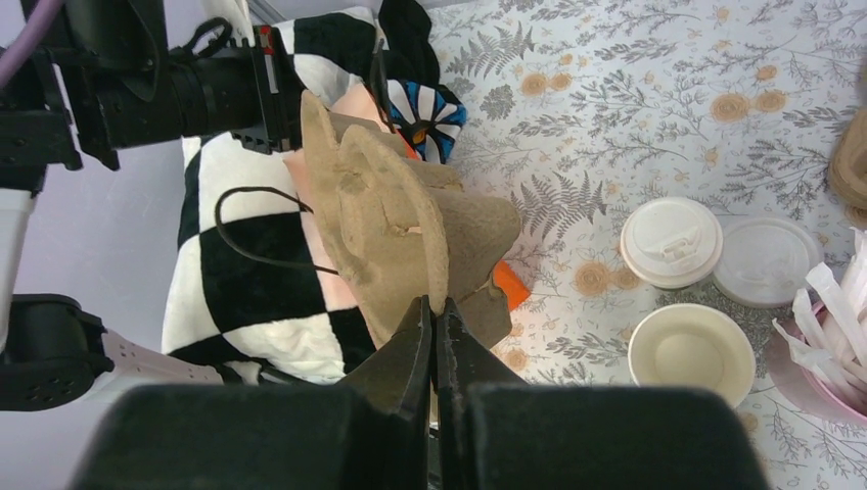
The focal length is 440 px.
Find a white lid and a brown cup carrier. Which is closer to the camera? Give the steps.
White lid: at (772, 252), depth ≈ 44.0 cm
Brown cup carrier: at (371, 191), depth ≈ 19.0 cm
Compare the depths: 19.0 < 44.0
Closer to the camera: brown cup carrier
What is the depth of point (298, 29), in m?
0.76
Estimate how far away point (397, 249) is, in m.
0.19
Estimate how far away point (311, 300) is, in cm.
59.8
